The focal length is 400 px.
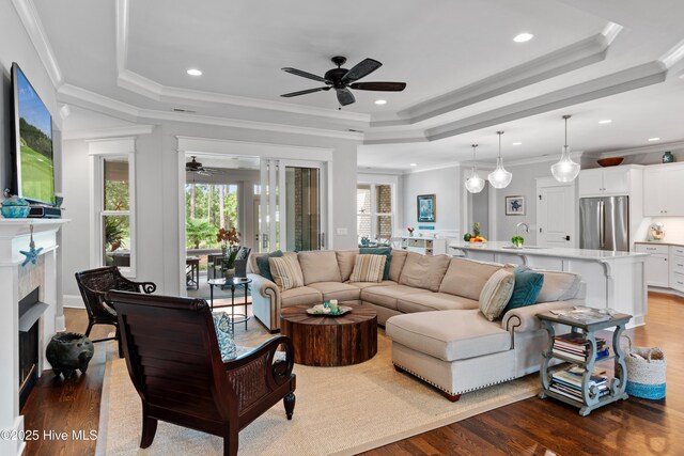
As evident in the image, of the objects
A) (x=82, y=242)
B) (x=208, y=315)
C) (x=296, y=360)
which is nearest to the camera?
(x=208, y=315)

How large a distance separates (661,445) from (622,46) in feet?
9.87

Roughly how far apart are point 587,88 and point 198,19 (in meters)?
3.99

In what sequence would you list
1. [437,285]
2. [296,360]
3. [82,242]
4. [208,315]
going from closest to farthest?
1. [208,315]
2. [296,360]
3. [437,285]
4. [82,242]

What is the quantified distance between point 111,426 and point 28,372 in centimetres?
108

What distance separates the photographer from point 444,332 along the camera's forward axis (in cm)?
287

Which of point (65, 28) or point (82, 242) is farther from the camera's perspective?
point (82, 242)

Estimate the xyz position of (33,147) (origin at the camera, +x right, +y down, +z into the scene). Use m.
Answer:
(-2.19, -0.57, 2.86)

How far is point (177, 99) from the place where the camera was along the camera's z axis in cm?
496

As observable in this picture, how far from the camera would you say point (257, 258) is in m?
5.06

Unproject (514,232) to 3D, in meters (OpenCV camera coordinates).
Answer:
(3.99, 0.10, 9.31)

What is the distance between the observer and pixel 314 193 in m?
6.46

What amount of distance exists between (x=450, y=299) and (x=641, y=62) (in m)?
2.86

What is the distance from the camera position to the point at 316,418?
261 centimetres

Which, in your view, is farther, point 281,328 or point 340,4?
point 281,328

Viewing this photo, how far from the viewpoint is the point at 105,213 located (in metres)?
6.10

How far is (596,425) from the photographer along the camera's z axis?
8.21 ft

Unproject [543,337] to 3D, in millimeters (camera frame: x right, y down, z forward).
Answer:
(1602, 875, 3207)

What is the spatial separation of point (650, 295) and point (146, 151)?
8253 millimetres

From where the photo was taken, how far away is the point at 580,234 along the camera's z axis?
7.98 metres

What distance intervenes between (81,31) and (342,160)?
4079 mm

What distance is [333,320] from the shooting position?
3.55m

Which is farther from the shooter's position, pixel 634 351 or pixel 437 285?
pixel 437 285
